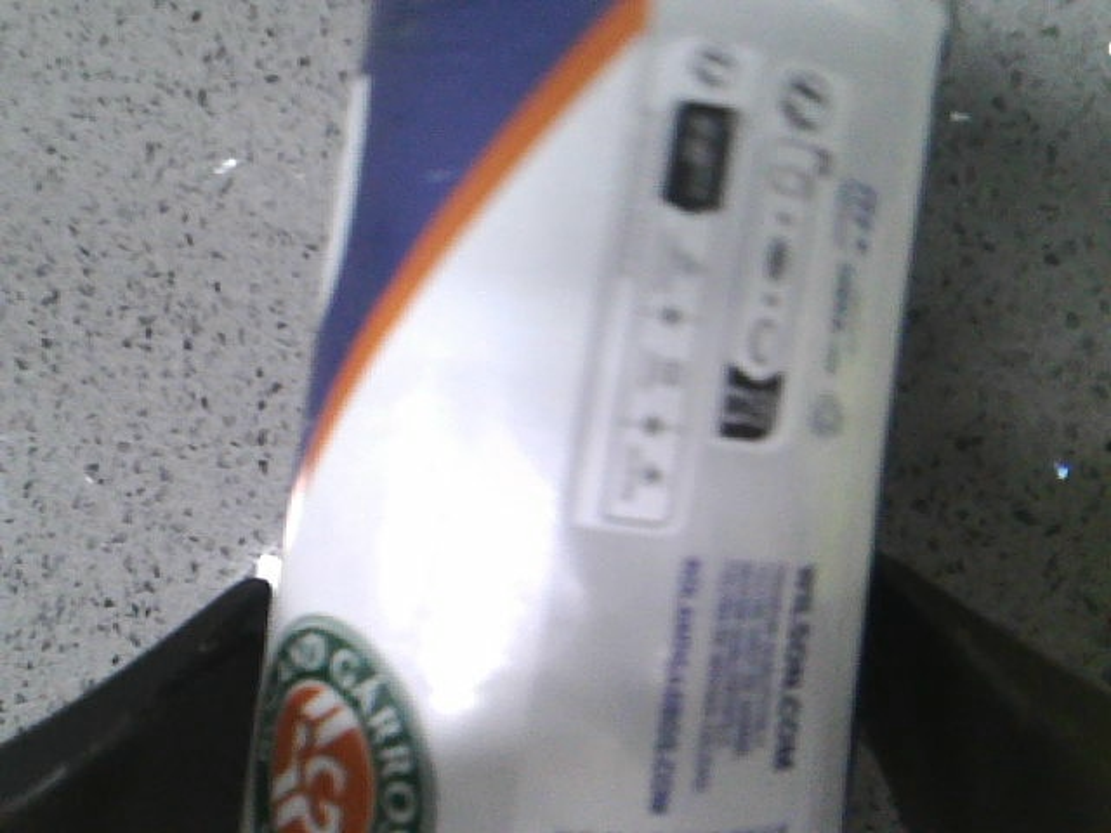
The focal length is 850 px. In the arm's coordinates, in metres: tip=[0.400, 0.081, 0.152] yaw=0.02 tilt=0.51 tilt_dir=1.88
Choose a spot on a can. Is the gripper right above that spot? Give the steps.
Can: pixel (610, 432)
Where the gripper would land: (571, 631)
Offset right in the picture ≈ 0.010 m
Offset up in the picture ≈ 0.023 m
Picture right, in the arm's axes = (cos(yaw), sin(yaw)) = (cos(0.02), sin(0.02)) = (1.000, 0.020)
Picture up, in the arm's axes = (-sin(yaw), cos(yaw)) = (-0.020, 1.000)
Move = offset right × picture right + offset up × picture up = 0.010 × (1.000, 0.020) + 0.023 × (-0.020, 1.000) = (0.010, 0.023) m
New position = tip + move = (0.400, 0.081) + (0.010, 0.023) = (0.410, 0.104) m
Distance to move = √(0.010² + 0.023²) = 0.025 m
Lined up (within 0.02 m)? 0.025 ≥ 0.02, so no
